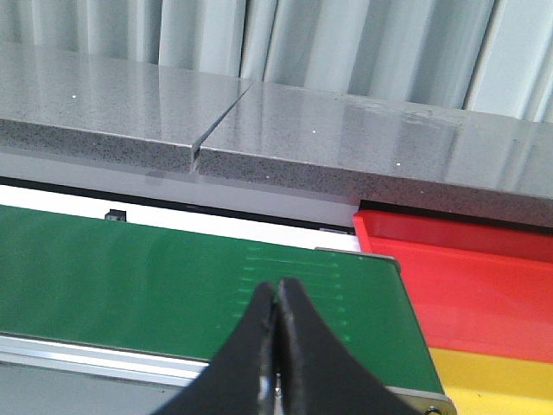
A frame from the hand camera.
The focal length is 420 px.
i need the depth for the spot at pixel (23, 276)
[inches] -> 11.9 in
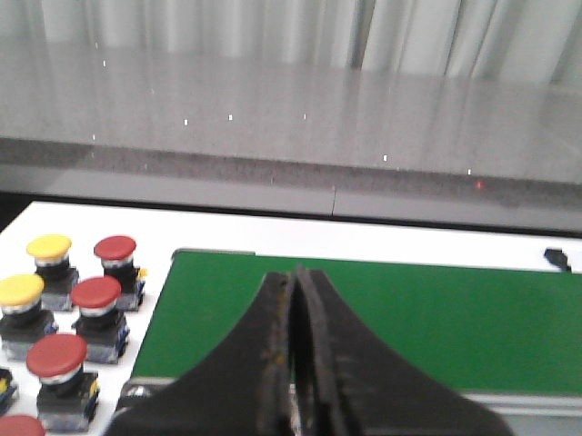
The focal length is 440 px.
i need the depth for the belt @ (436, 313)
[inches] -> 15.1 in
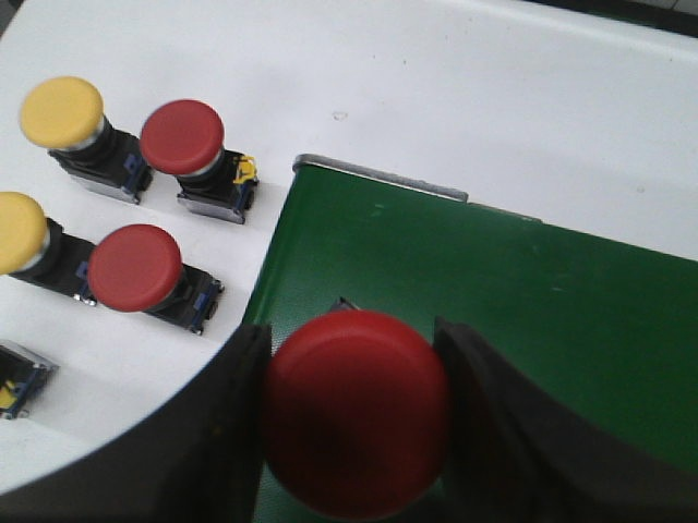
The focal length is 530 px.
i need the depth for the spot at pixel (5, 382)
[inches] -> 9.6 in
